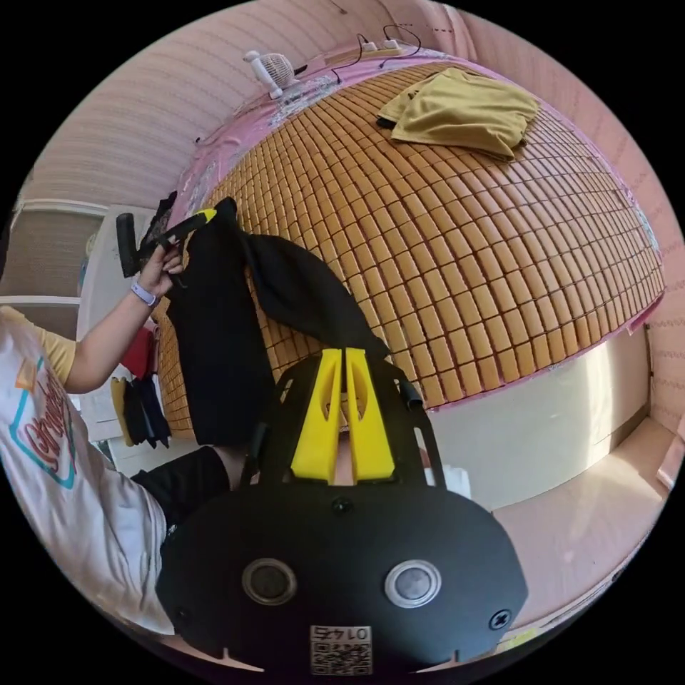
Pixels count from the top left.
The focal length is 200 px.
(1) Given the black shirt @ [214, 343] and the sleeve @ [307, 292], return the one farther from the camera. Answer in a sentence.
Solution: Between the black shirt @ [214, 343] and the sleeve @ [307, 292], the object deeper in the scene is the black shirt.
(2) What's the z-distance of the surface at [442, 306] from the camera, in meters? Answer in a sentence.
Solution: The estimated depth of the surface at [442, 306] from the camera is 0.217 m.
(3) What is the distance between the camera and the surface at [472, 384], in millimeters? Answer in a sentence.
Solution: The surface at [472, 384] appears at a camera distance of 201 mm.
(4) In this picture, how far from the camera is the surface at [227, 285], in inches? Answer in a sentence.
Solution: The range from the camera to the surface at [227, 285] is 15.3 in.
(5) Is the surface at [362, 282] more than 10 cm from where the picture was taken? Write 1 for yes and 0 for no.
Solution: 1
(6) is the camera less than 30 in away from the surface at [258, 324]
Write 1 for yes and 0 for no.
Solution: 1
